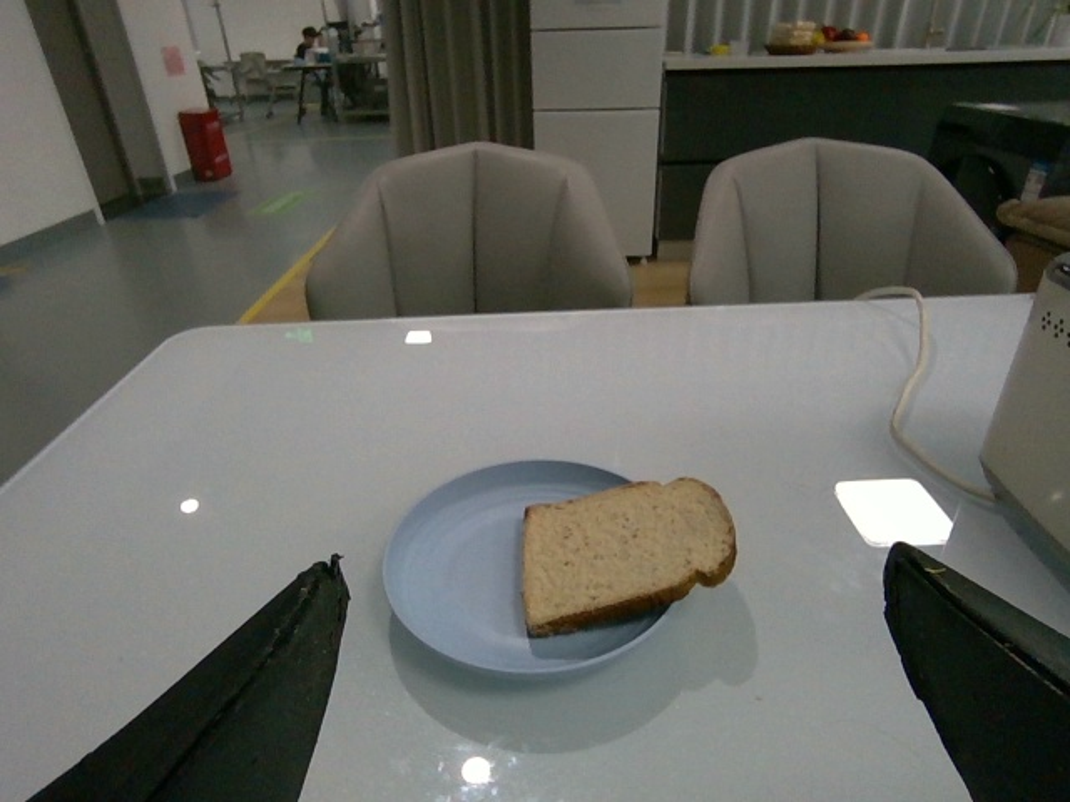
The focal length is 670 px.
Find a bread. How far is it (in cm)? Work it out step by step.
Location: (619, 548)
Opposite edges: (521, 575), (733, 526)
Span in pixels = sqrt((733 - 521)^2 + (575 - 526)^2) = 218 px
Real span: about 13.6 cm
Distance = focal length * real span / span in pixels = 670 * 13.6 / 218 = 41.8 cm
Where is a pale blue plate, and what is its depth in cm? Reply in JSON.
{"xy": [455, 570], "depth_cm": 45.0}
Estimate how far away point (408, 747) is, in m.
0.348
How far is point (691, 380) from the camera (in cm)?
69.3
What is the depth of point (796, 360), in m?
0.724
